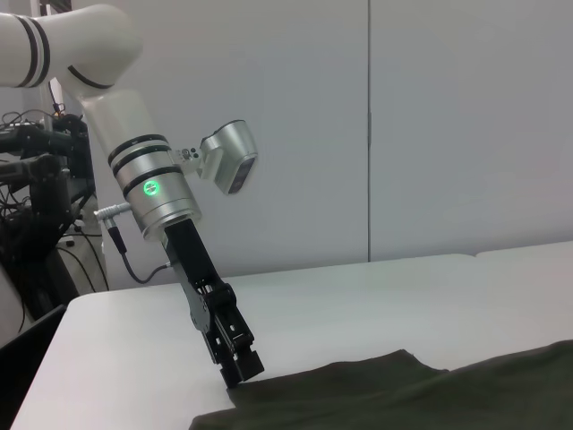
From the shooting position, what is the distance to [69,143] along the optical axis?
4.681ft

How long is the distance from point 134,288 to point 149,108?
0.25 metres

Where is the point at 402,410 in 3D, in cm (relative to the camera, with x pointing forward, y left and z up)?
(45.5, -9.2, -16.1)

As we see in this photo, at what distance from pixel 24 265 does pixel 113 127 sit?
1289 mm

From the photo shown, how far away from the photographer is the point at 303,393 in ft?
1.62

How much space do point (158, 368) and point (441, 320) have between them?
0.32m

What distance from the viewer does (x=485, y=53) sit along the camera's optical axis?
799 millimetres

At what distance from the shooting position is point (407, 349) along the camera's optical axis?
56.8cm

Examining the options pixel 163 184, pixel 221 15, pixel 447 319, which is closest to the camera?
pixel 163 184

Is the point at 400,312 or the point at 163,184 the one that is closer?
the point at 163,184

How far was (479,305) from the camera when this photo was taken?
665mm

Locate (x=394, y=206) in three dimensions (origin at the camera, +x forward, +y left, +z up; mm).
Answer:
(842, -159, 17)

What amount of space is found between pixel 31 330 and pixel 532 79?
0.78 m

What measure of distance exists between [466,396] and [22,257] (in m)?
1.41

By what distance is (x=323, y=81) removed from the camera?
767 millimetres

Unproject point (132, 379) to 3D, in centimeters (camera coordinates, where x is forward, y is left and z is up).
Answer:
(53.5, 15.6, -15.9)

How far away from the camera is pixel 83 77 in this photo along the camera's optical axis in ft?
1.55

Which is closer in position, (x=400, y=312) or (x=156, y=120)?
(x=400, y=312)

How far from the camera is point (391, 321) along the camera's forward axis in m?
0.63

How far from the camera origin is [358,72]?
77.1 cm

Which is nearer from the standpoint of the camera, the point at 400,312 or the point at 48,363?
the point at 48,363

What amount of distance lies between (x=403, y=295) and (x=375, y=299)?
0.127ft

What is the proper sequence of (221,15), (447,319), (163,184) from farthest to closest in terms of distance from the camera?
1. (221,15)
2. (447,319)
3. (163,184)
